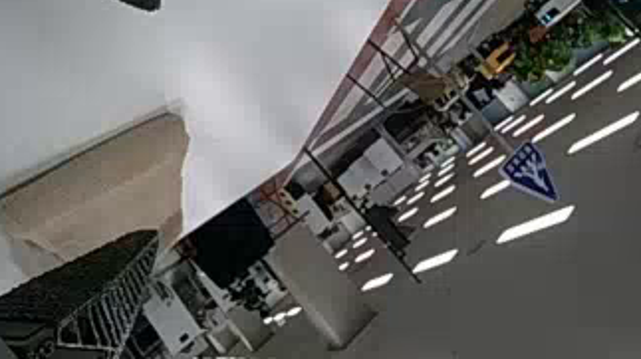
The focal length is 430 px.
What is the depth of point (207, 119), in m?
0.519
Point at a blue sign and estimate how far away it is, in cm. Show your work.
Position in the image: (522, 169)
Endpoints: (513, 155), (557, 199)
Size in the image = √((557 - 513)² + (199 - 155)²) = 62 px
Physical size ≈ 46.5 cm
Distance from the camera = focal length × physical size / size in the image = 430 × 46.5 / 62 = 322.5 cm
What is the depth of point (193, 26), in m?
0.343
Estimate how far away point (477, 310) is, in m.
4.640
